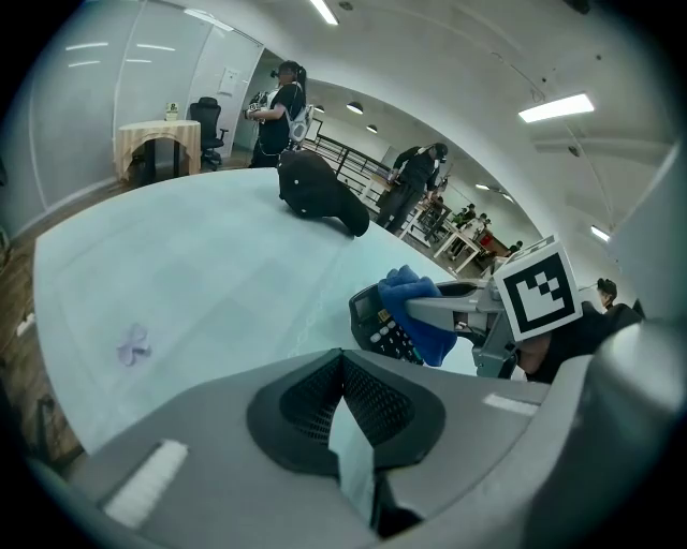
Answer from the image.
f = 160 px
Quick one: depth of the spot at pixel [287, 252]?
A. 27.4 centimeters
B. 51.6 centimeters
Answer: A.
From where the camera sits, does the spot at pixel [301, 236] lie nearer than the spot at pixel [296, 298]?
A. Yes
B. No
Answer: B.
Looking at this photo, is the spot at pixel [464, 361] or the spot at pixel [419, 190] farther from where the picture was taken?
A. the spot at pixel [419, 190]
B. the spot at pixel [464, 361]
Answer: A.
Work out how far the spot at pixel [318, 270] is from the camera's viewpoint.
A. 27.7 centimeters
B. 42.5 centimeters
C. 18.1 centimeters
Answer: A.
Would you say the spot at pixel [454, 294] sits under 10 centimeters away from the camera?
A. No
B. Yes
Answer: A.
